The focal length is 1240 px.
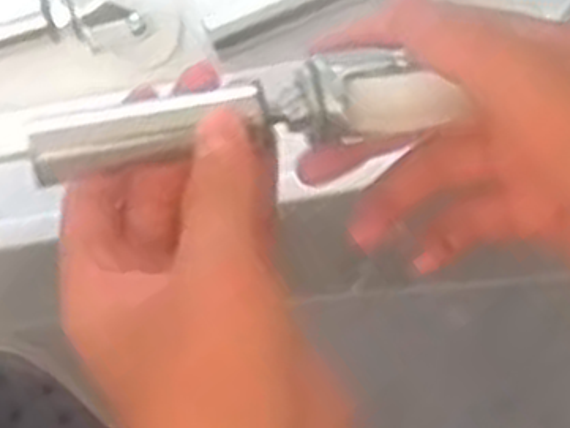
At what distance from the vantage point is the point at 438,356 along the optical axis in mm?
864

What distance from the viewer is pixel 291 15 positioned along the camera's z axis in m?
0.56

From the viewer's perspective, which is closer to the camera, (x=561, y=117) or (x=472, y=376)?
(x=561, y=117)

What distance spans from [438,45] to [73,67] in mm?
253

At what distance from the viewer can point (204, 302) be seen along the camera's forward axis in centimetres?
33.4

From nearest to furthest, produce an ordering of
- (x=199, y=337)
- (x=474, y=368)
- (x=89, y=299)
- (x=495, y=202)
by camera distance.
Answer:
1. (x=199, y=337)
2. (x=89, y=299)
3. (x=495, y=202)
4. (x=474, y=368)

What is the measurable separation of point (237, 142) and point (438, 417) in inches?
20.96

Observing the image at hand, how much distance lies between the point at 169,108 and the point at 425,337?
0.51 meters

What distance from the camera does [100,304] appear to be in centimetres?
36.2

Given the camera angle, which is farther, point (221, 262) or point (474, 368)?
point (474, 368)

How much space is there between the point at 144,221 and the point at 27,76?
194 mm

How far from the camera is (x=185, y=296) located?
33.3 cm

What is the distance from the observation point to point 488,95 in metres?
0.35

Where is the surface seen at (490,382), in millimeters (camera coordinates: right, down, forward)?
(140, 115, 863)

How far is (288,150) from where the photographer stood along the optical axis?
40.5cm

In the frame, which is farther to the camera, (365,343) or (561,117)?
(365,343)

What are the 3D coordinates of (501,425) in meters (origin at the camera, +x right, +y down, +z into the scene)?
(0.147, 0.145, 0.864)

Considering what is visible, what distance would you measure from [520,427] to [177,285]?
1.889 feet

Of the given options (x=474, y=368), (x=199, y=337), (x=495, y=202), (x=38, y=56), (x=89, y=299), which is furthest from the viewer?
(x=474, y=368)

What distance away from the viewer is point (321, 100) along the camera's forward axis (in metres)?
0.38

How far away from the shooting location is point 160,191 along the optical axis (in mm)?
398

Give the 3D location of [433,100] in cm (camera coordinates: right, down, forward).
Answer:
(4.4, -3.4, 37.4)
